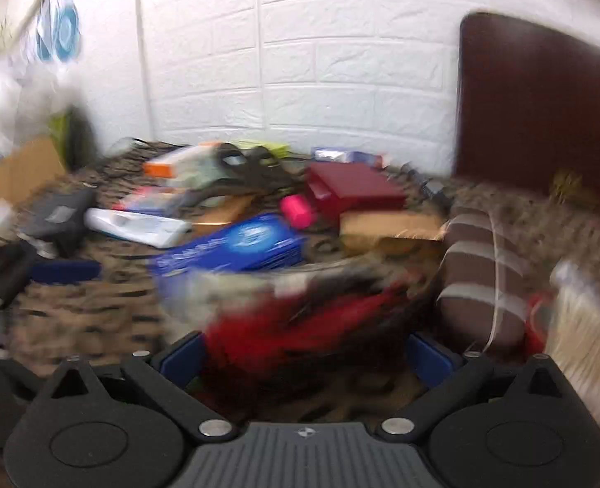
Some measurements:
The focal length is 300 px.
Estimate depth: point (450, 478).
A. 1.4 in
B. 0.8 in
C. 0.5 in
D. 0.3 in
A
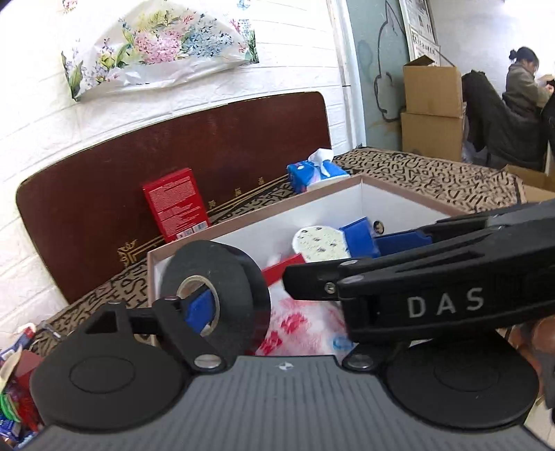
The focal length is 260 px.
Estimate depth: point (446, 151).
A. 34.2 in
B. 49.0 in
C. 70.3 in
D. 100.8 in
A
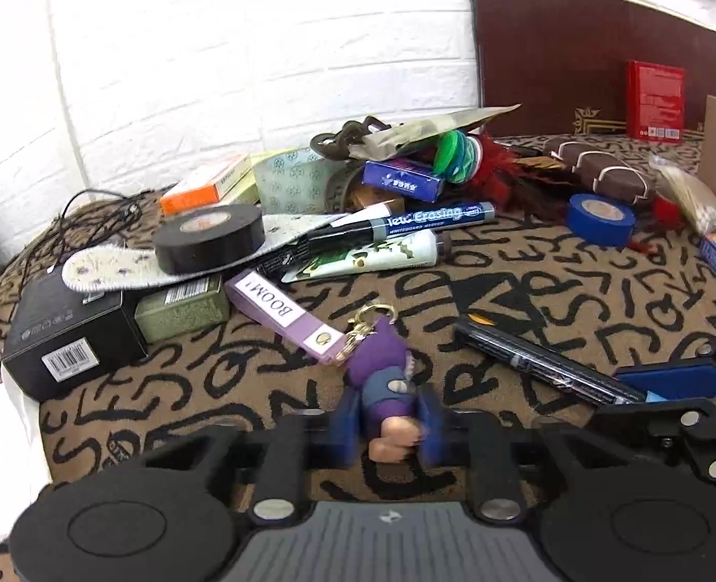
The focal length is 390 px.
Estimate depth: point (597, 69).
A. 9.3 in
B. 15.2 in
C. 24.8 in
B
